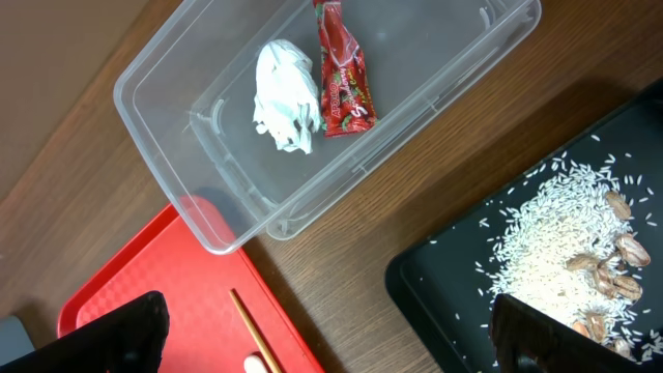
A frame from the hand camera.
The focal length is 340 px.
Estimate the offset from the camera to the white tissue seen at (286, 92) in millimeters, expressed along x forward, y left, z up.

319, 40, 88

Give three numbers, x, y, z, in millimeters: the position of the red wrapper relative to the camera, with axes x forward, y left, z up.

311, -19, 67

